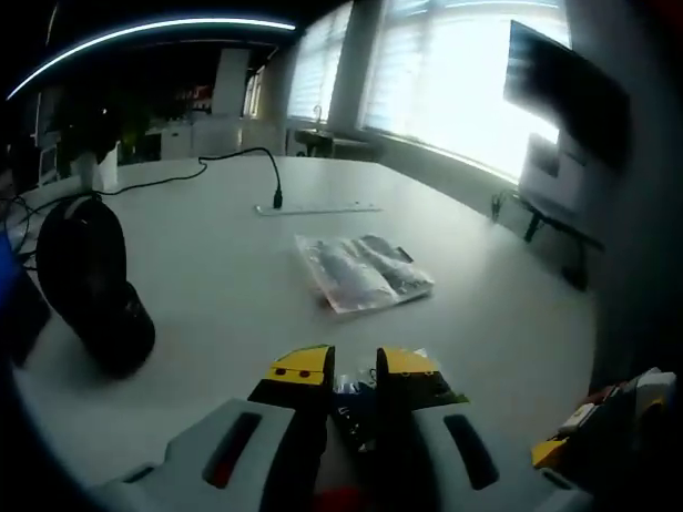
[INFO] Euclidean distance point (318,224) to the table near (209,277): 0.22 m
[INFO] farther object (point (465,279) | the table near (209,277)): point (465,279)
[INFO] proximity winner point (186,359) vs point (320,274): point (186,359)
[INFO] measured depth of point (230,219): 0.41 m
